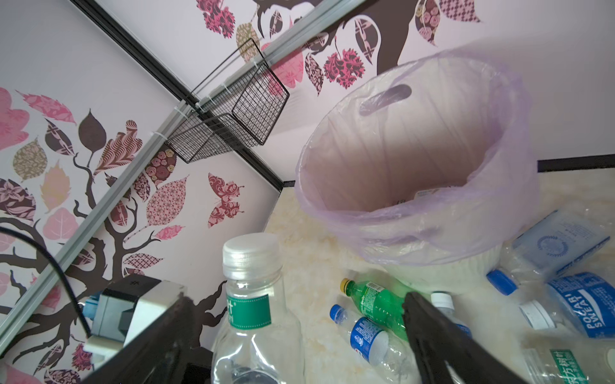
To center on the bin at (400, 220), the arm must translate right.
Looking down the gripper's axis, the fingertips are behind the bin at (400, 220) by 0.093 meters.
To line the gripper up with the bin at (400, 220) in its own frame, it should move 0.091 meters to the right and 0.025 meters down.
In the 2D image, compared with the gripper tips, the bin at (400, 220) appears higher.
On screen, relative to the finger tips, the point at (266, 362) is lower.
